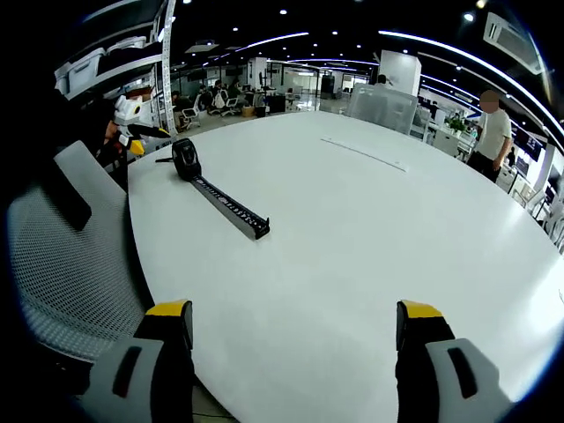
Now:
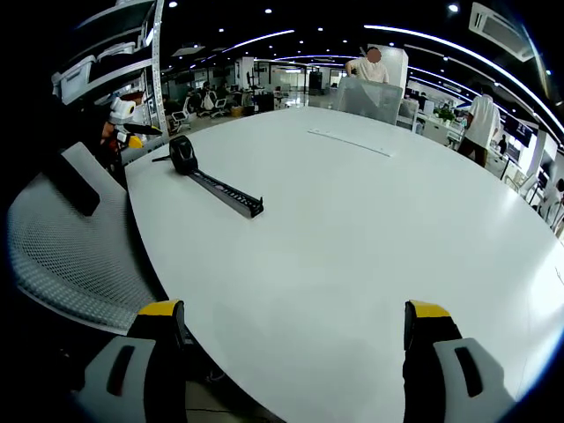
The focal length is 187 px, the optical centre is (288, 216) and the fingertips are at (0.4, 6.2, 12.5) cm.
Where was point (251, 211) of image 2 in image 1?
[256, 232]
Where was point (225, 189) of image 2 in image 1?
[228, 203]
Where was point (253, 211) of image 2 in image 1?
[258, 233]
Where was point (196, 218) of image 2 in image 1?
[196, 234]
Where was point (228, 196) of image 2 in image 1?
[231, 211]
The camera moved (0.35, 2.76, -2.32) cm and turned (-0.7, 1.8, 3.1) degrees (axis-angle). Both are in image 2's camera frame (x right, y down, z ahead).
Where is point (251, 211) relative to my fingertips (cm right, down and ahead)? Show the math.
Match in image 1: (256, 232)
Lens distortion: small
Corrected for the turn = (256, 232) rotated by (0.7, -1.8, -3.1) degrees = (251, 232)
Parallax in y = 232 − 211 = 21 px
Pixels from centre = 232 − 216 = 16 px
Depth = (focal length × move down − pixels from centre × move ahead) ÷ parallax = (187 × 2.76 − 16 × (-2.32)) ÷ 21 = (516.12 − (-37.12)) ÷ 21 = 553.24 ÷ 21 = 26.3 cm
Right of the camera = (x − centre x) × depth ÷ focal length = (251 − 288) × 26.3 ÷ 187 = -5.2 cm
Down from the camera = (y − centre y) × depth ÷ focal length = (211 − 216) × 26.3 ÷ 187 = -0.7 cm
From the fingertips = (right, down, depth) − fingertips = (-5.2, -0.7, 26.3) − (0.4, 6.2, 12.5) = (-5.6, -6.9, 13.8) cm
Would closing now pinch that exact spot? no
